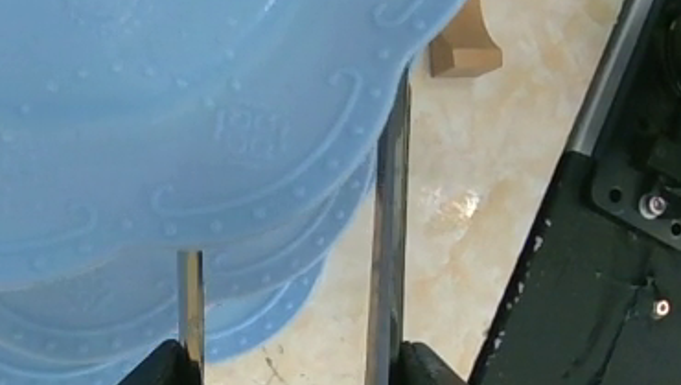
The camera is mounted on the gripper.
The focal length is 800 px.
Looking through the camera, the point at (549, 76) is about 41.1 centimeters away.
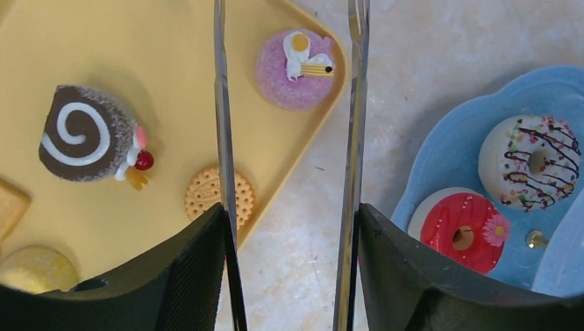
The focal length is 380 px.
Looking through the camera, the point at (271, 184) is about 27.6 centimeters away.
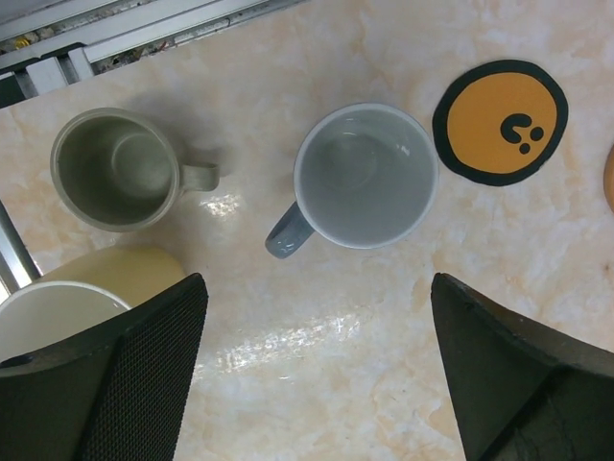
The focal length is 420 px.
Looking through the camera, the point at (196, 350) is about 13.7 centimeters away.
